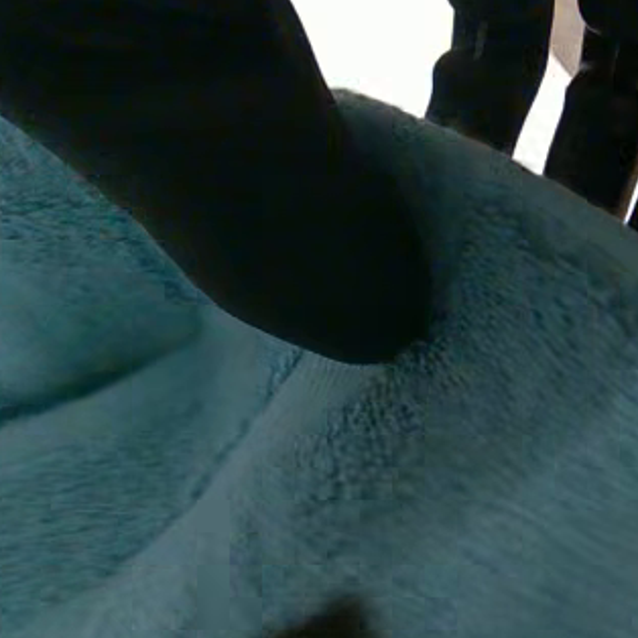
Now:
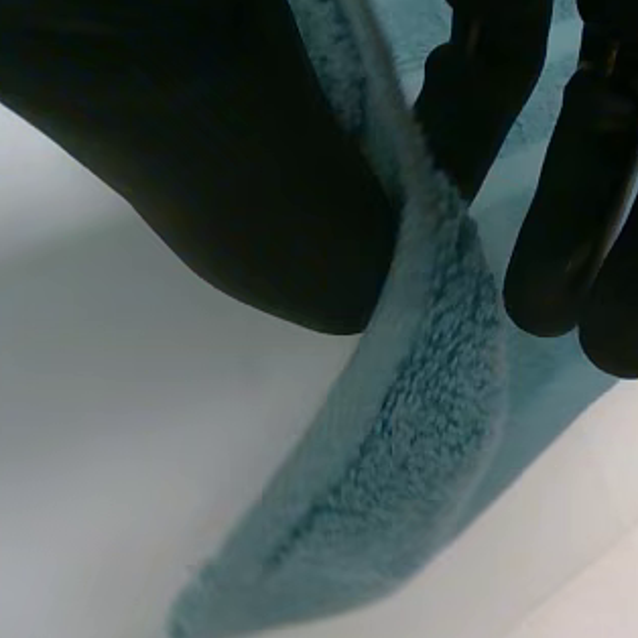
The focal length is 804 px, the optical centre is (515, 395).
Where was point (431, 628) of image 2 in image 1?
out of view
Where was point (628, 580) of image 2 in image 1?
out of view
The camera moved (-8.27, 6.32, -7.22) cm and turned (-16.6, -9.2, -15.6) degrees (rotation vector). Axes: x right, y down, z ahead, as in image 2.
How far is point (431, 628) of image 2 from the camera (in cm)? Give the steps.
Same point in image 1: out of view, so can't triangulate
Estimated depth ≈ 28.6 cm
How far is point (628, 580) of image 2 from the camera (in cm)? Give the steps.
Same point in image 1: out of view, so can't triangulate
Estimated depth ≈ 33.9 cm
